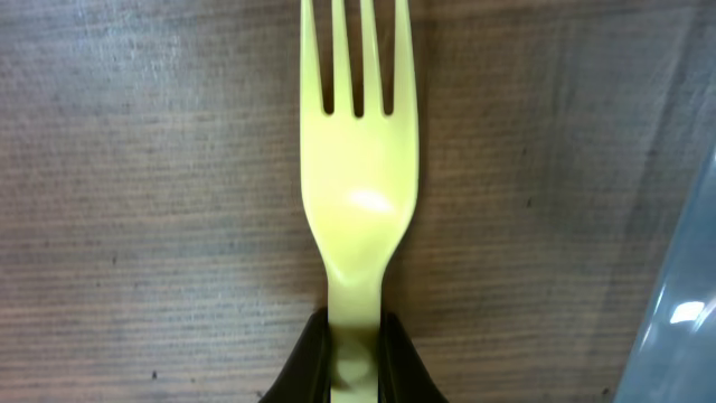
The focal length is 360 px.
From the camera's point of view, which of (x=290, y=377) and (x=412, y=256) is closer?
(x=290, y=377)

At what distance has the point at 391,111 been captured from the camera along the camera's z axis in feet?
0.255

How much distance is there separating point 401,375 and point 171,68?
0.077m

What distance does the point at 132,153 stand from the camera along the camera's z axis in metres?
0.083

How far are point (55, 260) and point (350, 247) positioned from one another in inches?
3.02

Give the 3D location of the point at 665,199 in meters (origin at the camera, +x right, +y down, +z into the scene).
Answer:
(0.076, -0.001, 0.089)

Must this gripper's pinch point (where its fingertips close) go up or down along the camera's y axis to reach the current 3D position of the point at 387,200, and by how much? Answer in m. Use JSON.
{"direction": "up", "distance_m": 0.034}

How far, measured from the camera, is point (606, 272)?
0.315 feet

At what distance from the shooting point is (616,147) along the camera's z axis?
0.085 meters

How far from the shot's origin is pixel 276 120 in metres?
0.082

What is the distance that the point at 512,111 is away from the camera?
0.082 meters

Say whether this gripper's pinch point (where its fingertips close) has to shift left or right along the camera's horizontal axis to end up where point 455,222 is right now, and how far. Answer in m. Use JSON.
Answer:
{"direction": "right", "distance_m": 0.025}

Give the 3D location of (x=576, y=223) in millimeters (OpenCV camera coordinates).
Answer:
(55, 5, 91)

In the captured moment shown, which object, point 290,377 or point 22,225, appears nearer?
point 290,377

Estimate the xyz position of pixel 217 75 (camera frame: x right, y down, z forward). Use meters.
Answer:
(-0.030, -0.027, 0.078)

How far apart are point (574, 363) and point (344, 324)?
0.072 m

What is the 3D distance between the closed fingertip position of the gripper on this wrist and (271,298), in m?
0.024

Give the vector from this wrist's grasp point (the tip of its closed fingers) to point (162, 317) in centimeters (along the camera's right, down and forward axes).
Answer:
(-5.2, -0.3, 0.3)

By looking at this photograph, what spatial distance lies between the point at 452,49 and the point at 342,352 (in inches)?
2.87

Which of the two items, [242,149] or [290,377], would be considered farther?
[242,149]

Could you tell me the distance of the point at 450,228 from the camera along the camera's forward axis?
0.091 meters

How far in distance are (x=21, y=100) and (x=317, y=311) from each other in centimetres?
8.2

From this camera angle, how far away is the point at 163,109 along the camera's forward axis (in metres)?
0.080

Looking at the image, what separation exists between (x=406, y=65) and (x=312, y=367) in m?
0.061

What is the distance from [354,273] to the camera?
8.2cm
